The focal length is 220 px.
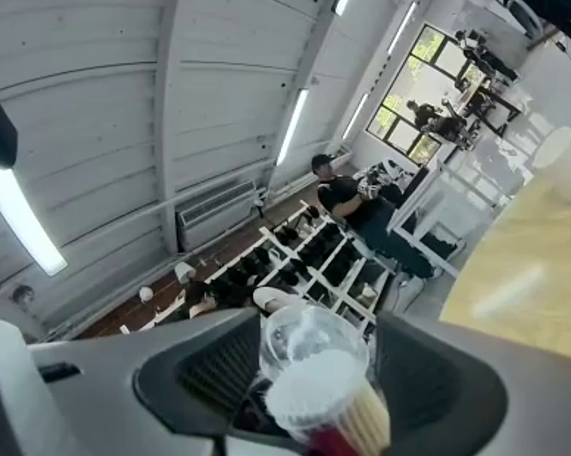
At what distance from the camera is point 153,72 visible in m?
1.45

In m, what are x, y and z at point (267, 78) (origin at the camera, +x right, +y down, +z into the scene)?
(-0.276, -1.840, 2.420)

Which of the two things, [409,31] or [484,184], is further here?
[409,31]

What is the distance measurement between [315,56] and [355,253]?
2900 mm

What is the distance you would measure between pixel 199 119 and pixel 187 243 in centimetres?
164.0

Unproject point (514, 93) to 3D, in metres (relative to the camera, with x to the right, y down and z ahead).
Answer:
(3.884, -2.272, 2.187)

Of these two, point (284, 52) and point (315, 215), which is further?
point (315, 215)

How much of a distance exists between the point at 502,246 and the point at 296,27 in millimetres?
2991

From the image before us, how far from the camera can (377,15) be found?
271.0 cm

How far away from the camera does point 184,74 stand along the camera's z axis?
166.1 cm

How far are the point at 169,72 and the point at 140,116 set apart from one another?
0.51 m

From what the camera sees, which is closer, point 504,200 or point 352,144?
point 504,200

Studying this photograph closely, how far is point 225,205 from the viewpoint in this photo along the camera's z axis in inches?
124.00

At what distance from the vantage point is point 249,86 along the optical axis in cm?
231.7

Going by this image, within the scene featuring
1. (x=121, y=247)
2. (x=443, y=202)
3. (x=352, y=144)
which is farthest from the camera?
(x=352, y=144)

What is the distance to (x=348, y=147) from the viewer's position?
16.578 ft

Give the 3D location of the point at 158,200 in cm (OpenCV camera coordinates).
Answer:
(-152.0, -29.7, 250.6)

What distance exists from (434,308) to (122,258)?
11.572 feet

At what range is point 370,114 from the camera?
14.580 feet

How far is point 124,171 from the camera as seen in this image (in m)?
1.90

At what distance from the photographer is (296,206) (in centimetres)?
430.7

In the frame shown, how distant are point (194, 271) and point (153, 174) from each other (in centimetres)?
114.1

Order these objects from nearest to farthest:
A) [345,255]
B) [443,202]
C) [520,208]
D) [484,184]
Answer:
[520,208] → [443,202] → [484,184] → [345,255]
